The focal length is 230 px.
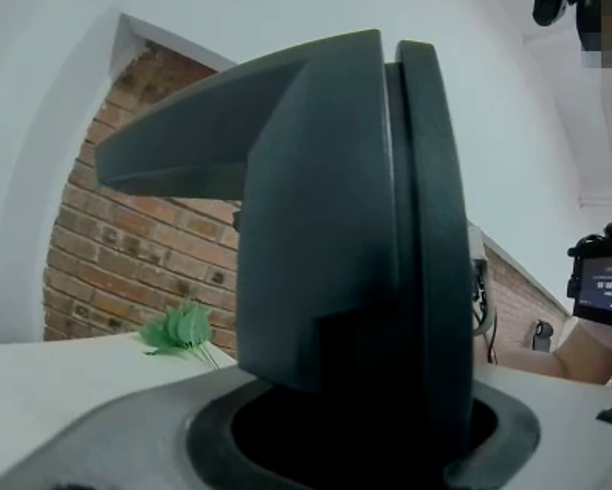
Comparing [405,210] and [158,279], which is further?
[158,279]

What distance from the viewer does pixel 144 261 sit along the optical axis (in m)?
0.616

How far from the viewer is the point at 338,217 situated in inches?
2.88

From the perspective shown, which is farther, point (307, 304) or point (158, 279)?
point (158, 279)

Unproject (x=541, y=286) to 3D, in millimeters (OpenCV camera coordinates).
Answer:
(1949, 386, 1339)

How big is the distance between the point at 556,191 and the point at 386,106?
2.421 meters

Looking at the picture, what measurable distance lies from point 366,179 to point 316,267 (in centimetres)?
3.2

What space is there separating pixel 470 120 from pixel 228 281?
1141 mm

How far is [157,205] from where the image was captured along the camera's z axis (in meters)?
0.612

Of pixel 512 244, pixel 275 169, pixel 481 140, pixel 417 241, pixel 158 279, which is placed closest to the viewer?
pixel 417 241

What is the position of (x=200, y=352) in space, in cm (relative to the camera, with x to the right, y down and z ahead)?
(-25.2, 24.8, 52.0)

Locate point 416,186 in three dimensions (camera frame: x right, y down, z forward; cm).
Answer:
(3.3, -1.8, 6.5)

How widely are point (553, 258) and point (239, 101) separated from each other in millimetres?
2562

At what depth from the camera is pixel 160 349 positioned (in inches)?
18.38

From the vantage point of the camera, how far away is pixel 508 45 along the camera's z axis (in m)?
0.842

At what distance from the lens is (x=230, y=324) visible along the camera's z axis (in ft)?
2.327

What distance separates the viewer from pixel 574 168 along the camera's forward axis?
4.630ft

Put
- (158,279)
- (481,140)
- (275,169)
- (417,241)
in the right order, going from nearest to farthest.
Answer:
(417,241), (275,169), (158,279), (481,140)

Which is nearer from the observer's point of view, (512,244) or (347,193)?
(347,193)

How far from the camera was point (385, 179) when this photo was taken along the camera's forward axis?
0.222 ft

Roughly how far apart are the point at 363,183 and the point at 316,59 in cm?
6.2

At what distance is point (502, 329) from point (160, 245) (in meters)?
2.127

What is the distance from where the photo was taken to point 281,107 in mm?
88
